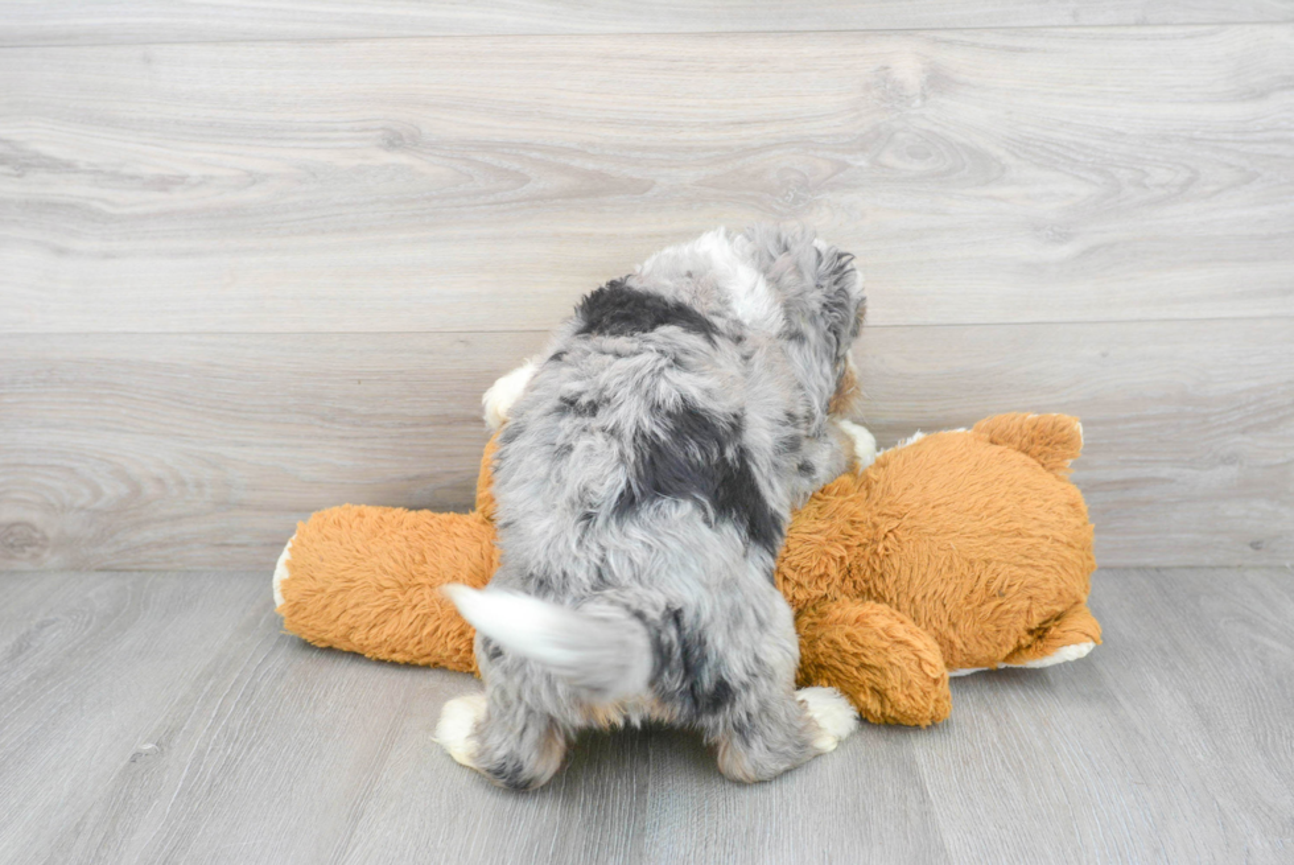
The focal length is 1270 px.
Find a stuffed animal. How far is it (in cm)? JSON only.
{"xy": [843, 567], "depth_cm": 77.3}
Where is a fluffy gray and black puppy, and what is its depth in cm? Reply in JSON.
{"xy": [666, 513], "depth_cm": 65.5}
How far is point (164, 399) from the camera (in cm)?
91.6
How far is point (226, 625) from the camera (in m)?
0.891
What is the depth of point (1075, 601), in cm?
78.8
